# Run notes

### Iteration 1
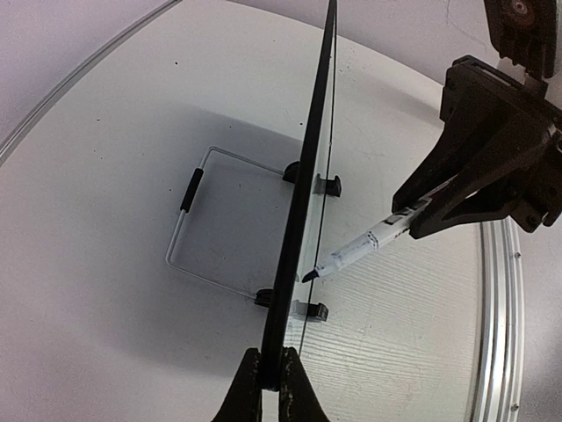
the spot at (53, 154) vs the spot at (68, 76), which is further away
The spot at (68, 76) is the farther one.


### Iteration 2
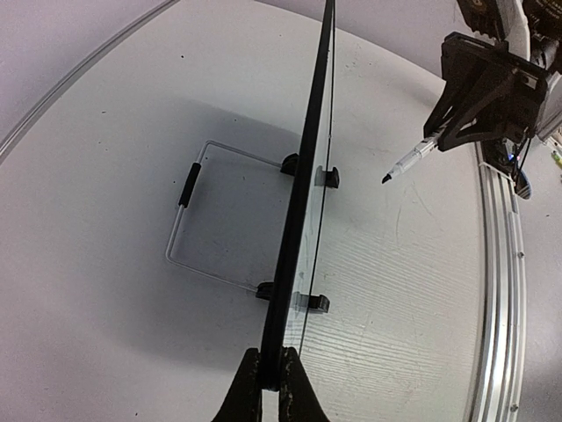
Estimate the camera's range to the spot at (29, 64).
32.1 cm, roughly.


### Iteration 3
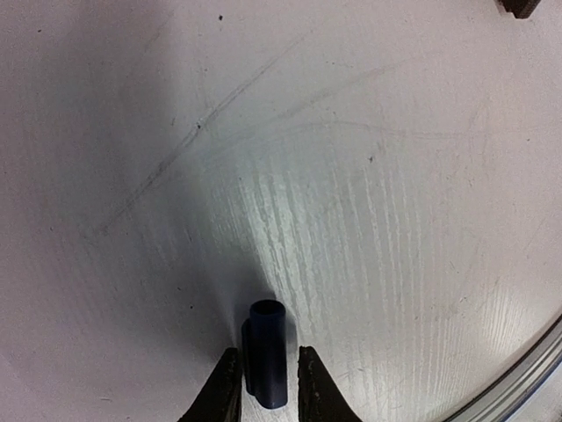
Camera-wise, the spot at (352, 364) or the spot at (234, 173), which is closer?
Looks like the spot at (234, 173).

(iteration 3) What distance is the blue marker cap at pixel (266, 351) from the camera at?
Maybe 8.9 cm.

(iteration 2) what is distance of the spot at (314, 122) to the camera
Depth: 11.3 cm.

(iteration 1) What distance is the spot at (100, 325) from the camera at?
Around 24.4 cm.

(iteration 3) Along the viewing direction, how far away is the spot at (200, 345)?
Estimated at 9.1 cm.

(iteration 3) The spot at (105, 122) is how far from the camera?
7.2 cm from the camera.

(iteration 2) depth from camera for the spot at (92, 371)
22.2 cm from the camera.

